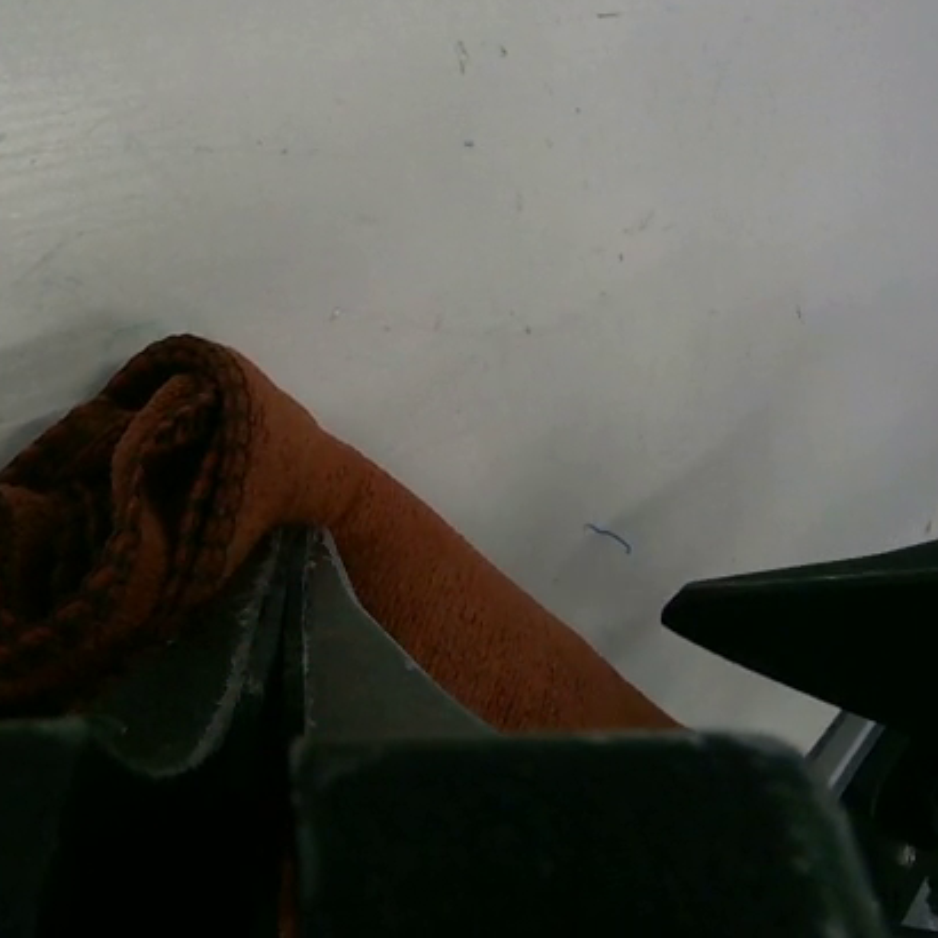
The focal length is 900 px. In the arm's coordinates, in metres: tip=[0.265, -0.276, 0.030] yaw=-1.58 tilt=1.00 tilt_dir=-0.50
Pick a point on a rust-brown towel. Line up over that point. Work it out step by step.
Rust-brown towel: at (65, 566)
Going straight down, the gripper lands at: (215, 523)
Error right in the image ≈ -0.037 m
Error up in the image ≈ -0.001 m
Image right, in the arm's axes = (cos(yaw), sin(yaw)) = (cos(-1.58), sin(-1.58)) = (-0.009, -1.000)
Image up, in the arm's axes = (-sin(yaw), cos(yaw)) = (1.000, -0.009)
Move = error right × image right + error up × image up = -0.037 × (-0.009, -1.000) + (-0.001) × (1.000, -0.009) = (-0.001, 0.037) m
New position = tip + move = (0.265, -0.276) + (-0.001, 0.037) = (0.264, -0.239) m
Length of the move = √((-0.001)² + 0.037²) = 0.037 m
Lined up already (within 0.02 m)? 0.037 ≥ 0.02, so no
